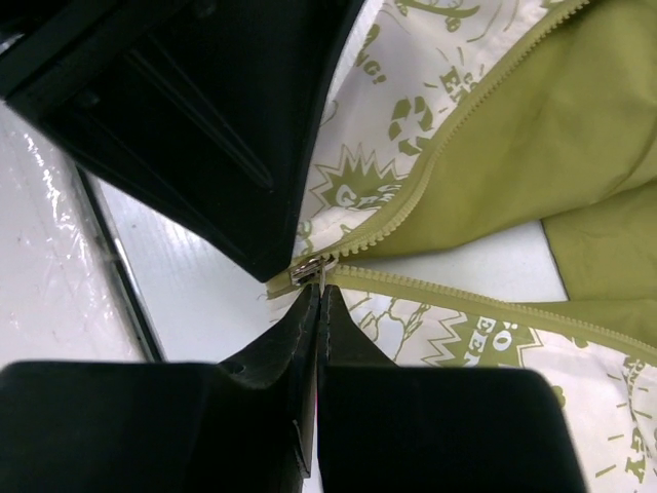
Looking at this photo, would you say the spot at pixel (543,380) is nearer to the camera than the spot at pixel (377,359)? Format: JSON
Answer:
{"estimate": true}
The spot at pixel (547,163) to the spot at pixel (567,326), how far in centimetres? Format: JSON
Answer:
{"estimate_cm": 8.9}
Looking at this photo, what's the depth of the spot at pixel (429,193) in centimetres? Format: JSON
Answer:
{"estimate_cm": 22.0}
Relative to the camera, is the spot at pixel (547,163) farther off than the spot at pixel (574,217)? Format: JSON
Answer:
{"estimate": false}
